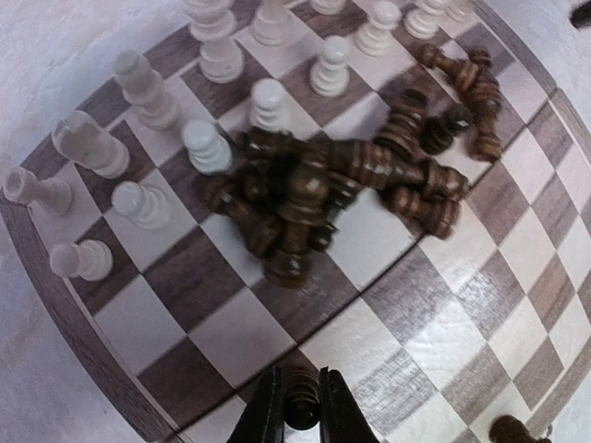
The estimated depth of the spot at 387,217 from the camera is 12.4 centimetres.
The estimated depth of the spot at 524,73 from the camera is 13.9 centimetres.
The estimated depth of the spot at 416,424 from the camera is 11.6 centimetres.
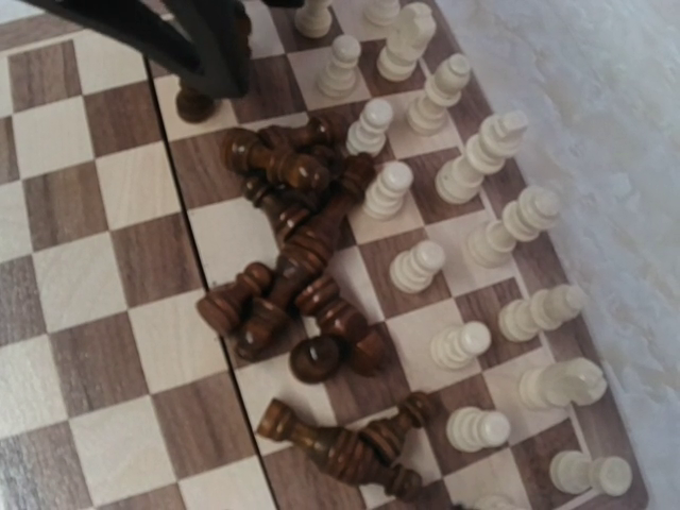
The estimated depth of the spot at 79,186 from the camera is 19.3 centimetres.
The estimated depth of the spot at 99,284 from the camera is 18.4 centimetres.
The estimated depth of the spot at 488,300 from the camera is 21.1 centimetres.
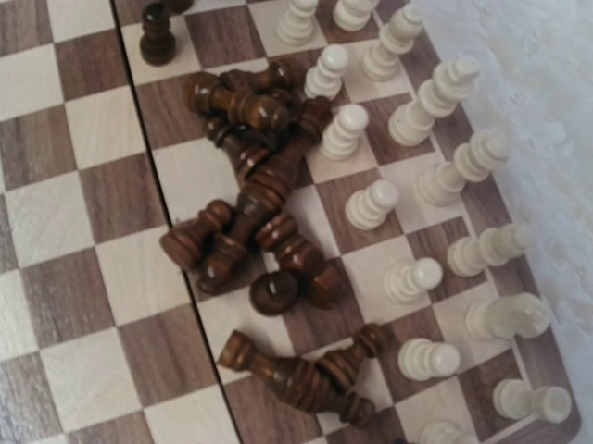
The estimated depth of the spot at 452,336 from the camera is 18.4 centimetres.
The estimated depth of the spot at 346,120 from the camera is 17.0 centimetres.
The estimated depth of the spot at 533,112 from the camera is 25.5 centimetres.
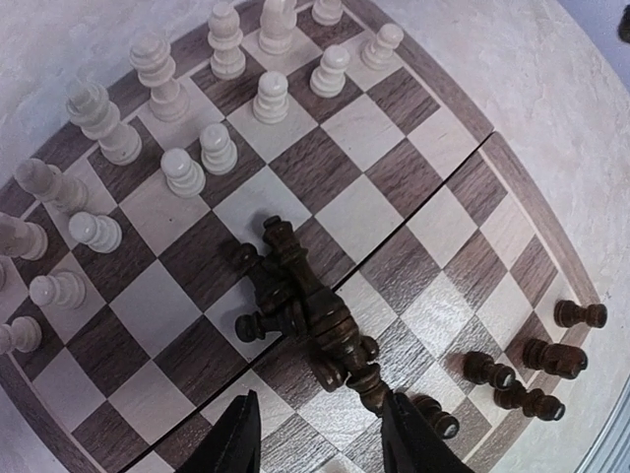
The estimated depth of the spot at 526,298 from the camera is 16.4 centimetres.
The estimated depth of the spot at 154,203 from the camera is 13.7 centimetres.
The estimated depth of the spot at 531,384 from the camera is 16.0 centimetres.
